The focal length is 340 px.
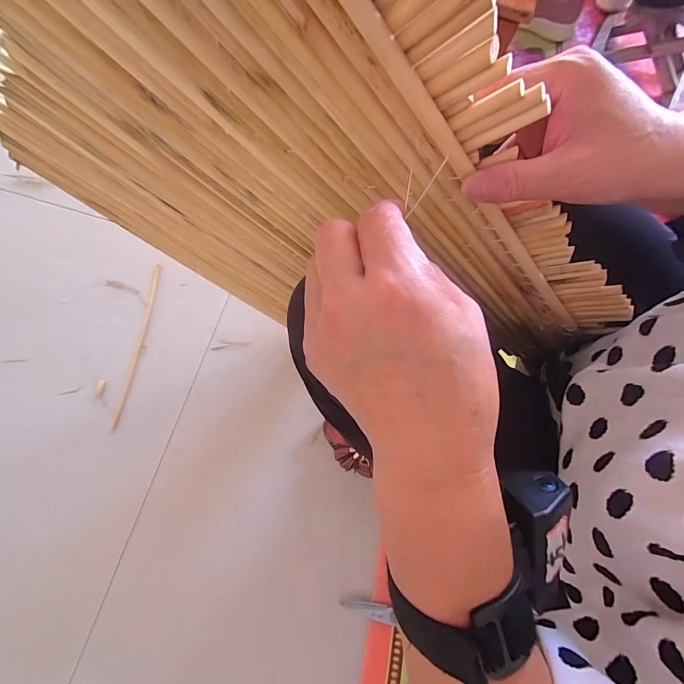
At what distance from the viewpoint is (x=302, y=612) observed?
1.899ft

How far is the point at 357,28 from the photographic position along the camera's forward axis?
0.148 metres

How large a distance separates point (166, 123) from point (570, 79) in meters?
0.246

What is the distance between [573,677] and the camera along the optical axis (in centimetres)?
16.5

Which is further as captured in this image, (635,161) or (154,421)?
(154,421)

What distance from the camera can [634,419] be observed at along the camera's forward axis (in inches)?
8.63

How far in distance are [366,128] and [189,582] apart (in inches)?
27.62

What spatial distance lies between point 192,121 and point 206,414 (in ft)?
1.773

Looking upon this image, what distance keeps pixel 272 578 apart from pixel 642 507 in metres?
0.592

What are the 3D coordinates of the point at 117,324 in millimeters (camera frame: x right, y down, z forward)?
(-445, -34, 683)

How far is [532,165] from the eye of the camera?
186mm

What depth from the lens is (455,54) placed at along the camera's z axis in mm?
157

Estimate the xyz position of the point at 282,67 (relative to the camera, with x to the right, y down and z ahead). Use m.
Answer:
(-0.030, -0.138, 0.174)

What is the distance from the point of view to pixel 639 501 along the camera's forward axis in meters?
0.186

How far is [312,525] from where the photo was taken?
62.3cm

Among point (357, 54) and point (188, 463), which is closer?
point (357, 54)

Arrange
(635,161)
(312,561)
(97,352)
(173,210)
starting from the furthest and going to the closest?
(97,352) → (312,561) → (173,210) → (635,161)

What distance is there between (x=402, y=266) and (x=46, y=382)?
2.559ft

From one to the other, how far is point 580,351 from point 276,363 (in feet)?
1.705

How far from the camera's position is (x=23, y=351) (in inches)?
25.81

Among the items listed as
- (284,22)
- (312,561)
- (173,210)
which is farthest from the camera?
(312,561)

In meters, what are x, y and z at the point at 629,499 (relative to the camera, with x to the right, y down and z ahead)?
(0.159, 0.087, 0.191)

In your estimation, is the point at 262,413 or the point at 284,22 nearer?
the point at 284,22
